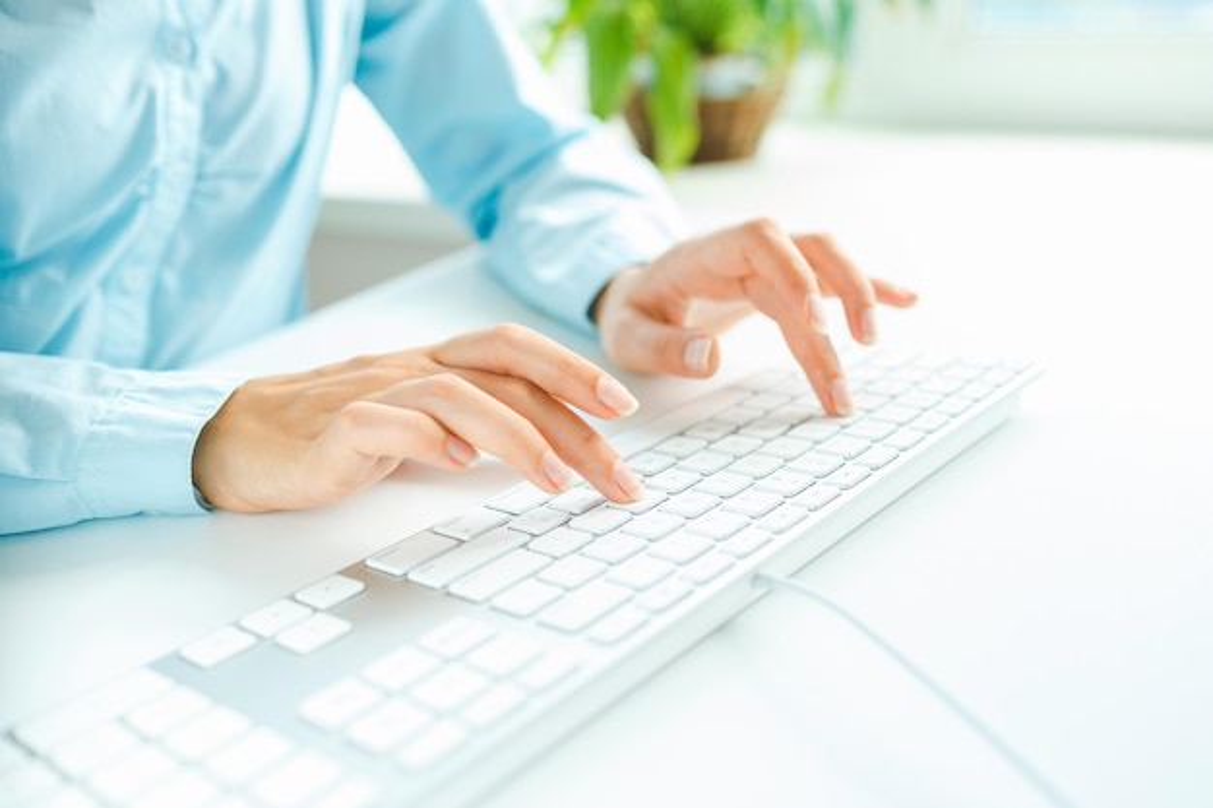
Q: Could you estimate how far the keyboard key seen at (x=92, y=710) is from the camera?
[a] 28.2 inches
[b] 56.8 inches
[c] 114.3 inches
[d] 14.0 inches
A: d
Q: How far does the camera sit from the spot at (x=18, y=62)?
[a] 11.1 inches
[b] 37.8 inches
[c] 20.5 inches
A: c
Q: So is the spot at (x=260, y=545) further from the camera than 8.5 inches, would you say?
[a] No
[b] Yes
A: b
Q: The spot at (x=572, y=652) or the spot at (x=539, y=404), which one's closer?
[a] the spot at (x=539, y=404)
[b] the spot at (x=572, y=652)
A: b
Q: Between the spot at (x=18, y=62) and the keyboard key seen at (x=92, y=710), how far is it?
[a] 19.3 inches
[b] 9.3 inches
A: b
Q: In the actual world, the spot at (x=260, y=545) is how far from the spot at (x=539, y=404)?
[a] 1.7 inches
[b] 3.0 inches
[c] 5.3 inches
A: b
